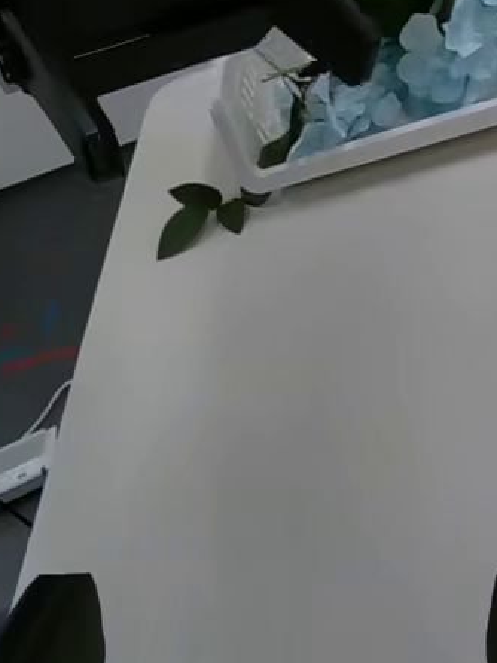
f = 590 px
Of the spot at pixel column 323, row 58 and the blue flowers @ column 445, row 48, which is a longer way from the camera? The blue flowers @ column 445, row 48
camera to the spot at pixel column 344, row 579 distance pls
Measure in m. Roughly is fine. Roughly 0.34 m
Work out how far the spot at pixel column 305, row 623 is from the camera's viewpoint. Measure in m. Roughly is fine. Roughly 0.33 m
If I'm looking through this camera, how far away is the spot at pixel column 353, row 599 (m)? Roughly is fine. Roughly 0.33 m
